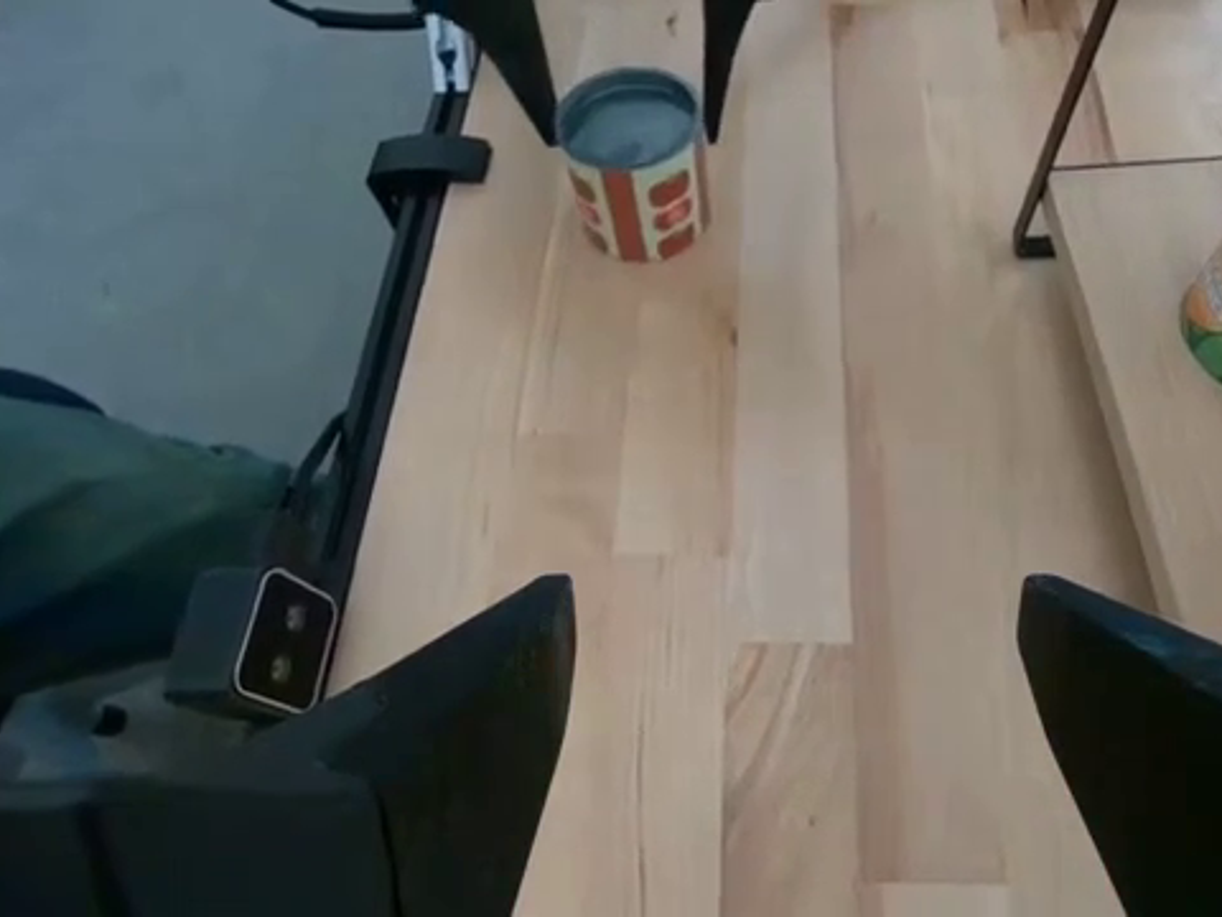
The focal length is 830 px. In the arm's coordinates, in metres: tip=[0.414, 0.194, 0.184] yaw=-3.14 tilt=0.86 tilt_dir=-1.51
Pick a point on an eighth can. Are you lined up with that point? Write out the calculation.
Eighth can: pixel (630, 156)
Where the gripper would land, going straight down: (801, 792)
Error right in the picture ≈ -0.065 m
Error up in the picture ≈ 0.244 m
Picture right, in the arm's axes = (cos(yaw), sin(yaw)) = (cos(-3.14), sin(-3.14)) = (-1.000, -0.002)
Picture up, in the arm's axes = (-sin(yaw), cos(yaw)) = (0.002, -1.000)
Move = error right × picture right + error up × picture up = -0.065 × (-1.000, -0.002) + 0.244 × (0.002, -1.000) = (0.065, -0.244) m
Target = tip + move = (0.414, 0.194) + (0.065, -0.244) = (0.479, -0.050) m
Length of the move = √(0.065² + (-0.244)²) = 0.253 m
Lined up (within 0.02 m)? 0.253 ≥ 0.02, so no
